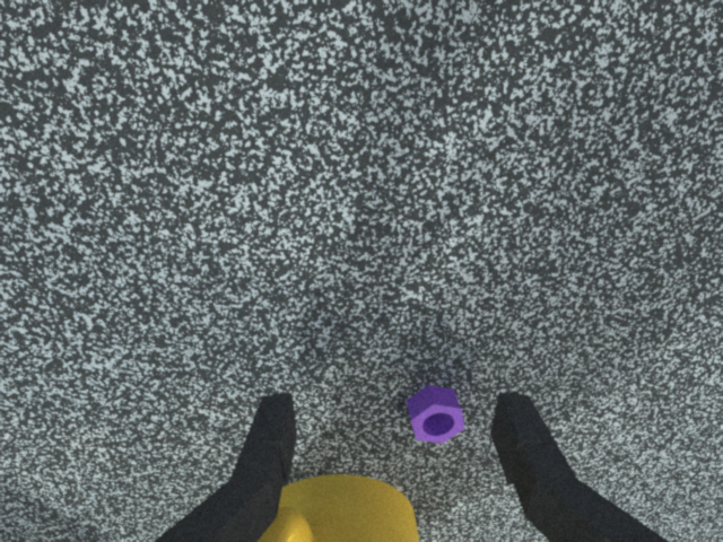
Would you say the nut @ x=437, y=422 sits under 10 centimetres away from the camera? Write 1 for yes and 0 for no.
0
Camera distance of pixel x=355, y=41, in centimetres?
9.8 centimetres
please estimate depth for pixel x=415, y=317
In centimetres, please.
13.8 centimetres
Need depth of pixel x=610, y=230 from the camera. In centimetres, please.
12.8 centimetres
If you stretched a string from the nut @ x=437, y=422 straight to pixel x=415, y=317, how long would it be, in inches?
2.0 inches
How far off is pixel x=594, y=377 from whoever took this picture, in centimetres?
15.8 centimetres
